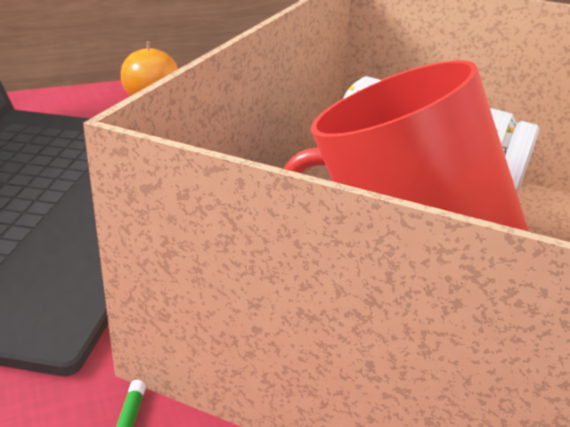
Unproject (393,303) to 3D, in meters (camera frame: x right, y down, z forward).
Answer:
(0.048, 0.040, 0.299)

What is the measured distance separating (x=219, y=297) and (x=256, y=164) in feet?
0.269

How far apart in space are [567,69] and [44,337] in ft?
1.538

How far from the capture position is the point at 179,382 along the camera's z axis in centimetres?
39.1

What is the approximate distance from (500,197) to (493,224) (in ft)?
0.284

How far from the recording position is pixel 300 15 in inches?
20.79

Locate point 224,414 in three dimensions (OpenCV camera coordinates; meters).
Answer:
(-0.035, 0.116, 0.388)

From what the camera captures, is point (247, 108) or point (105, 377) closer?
point (105, 377)

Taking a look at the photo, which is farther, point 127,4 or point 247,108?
point 127,4

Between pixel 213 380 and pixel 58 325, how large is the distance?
0.122 meters

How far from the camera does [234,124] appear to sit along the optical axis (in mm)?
469

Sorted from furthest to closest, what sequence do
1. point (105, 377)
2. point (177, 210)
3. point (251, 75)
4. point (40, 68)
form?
1. point (40, 68)
2. point (251, 75)
3. point (105, 377)
4. point (177, 210)

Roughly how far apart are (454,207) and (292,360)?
0.112 m

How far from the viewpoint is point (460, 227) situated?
26.7cm

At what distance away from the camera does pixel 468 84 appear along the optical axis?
0.326m

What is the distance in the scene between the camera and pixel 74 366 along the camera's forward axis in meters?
0.410

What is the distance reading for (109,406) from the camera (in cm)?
39.5

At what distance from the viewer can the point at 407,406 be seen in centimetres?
32.5

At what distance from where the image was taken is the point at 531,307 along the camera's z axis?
0.270 m

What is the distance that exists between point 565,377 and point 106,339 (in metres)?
0.285

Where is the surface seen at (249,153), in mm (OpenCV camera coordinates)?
(-26, -45, 506)

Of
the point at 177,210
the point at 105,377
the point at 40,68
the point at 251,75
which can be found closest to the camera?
the point at 177,210
